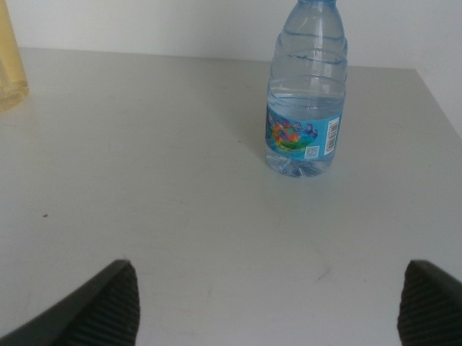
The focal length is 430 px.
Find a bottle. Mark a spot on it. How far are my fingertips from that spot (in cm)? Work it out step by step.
Where the fingertips would meet: pixel (273, 288), depth ≈ 11.9 cm
Bottle: pixel (305, 97), depth ≈ 34.6 cm
Ahead = object depth - fingertip depth = 34.6 - 11.9 = 22.7 cm
Right of the fingertips ≈ 3.8 cm
Down from the fingertips ≈ -9.1 cm
Straight-line distance = √(ahead² + right² + down²) = √(22.7² + 3.8² + (-9.1)²) = 24.7 cm
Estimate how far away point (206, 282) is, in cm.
29.2
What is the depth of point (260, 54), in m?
0.613
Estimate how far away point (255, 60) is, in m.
0.619
